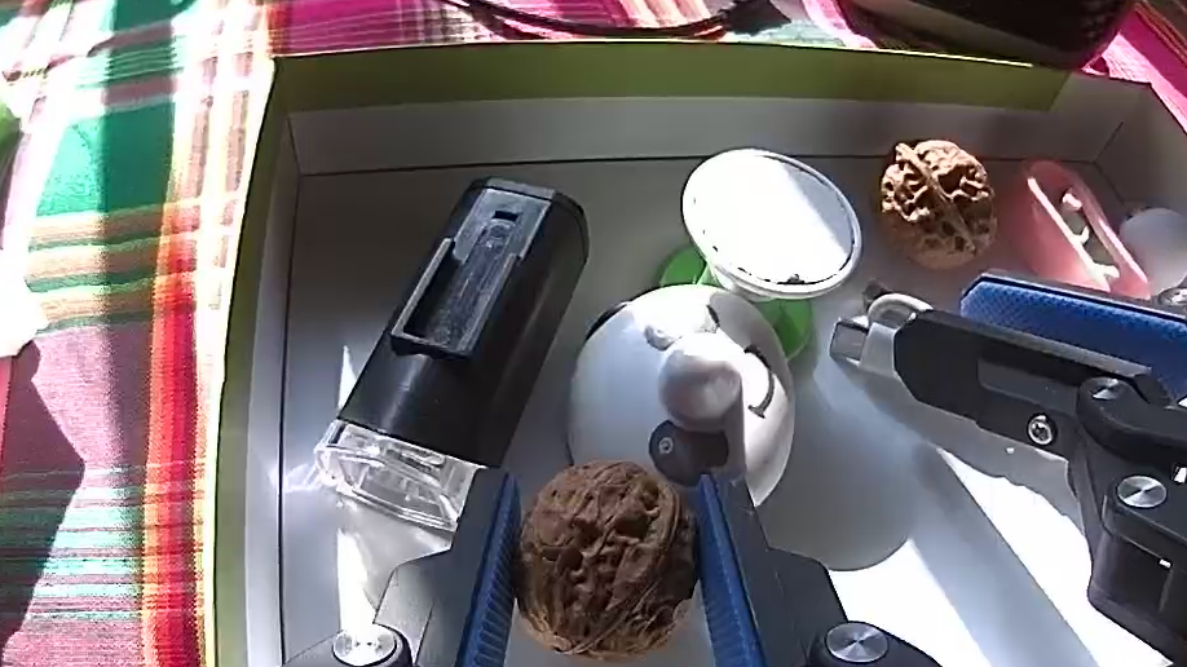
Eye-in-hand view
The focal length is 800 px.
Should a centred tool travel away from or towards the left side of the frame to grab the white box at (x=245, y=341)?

towards

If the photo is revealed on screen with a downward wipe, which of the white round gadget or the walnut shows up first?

the white round gadget

